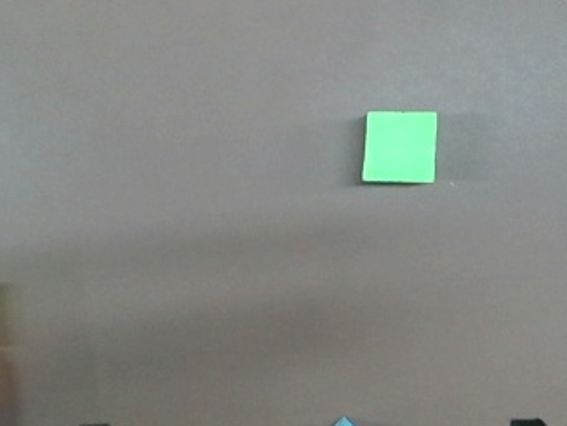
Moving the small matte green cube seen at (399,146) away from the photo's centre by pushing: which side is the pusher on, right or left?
Left
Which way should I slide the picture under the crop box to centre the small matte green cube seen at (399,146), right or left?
Left
